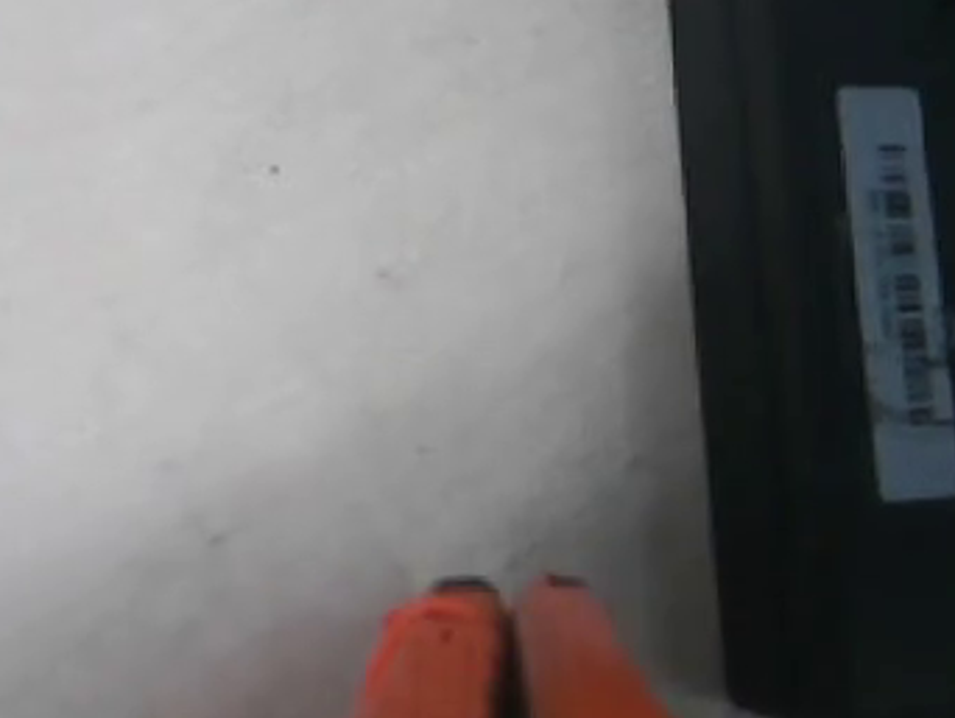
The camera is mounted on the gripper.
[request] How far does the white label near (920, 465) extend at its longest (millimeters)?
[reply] Roughly 39 mm.
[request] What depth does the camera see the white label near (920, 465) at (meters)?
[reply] Approximately 0.129 m.
